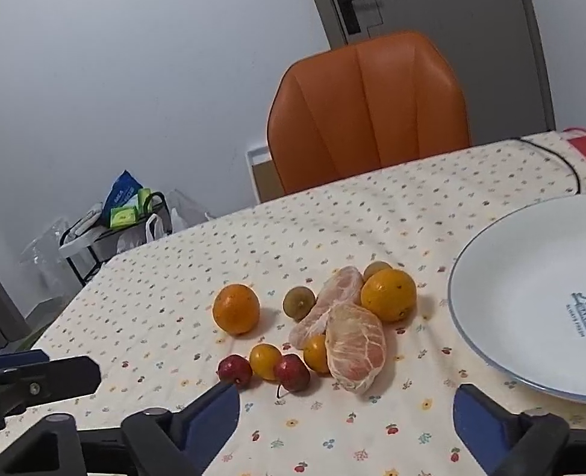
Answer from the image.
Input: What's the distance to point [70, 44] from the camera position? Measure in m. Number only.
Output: 1.915
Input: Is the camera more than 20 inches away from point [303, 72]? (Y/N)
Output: Y
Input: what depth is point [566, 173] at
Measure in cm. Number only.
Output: 41.8
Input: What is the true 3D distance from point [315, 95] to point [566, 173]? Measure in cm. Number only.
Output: 74.6
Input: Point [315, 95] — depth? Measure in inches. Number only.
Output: 42.1
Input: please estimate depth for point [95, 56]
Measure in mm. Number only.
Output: 1937
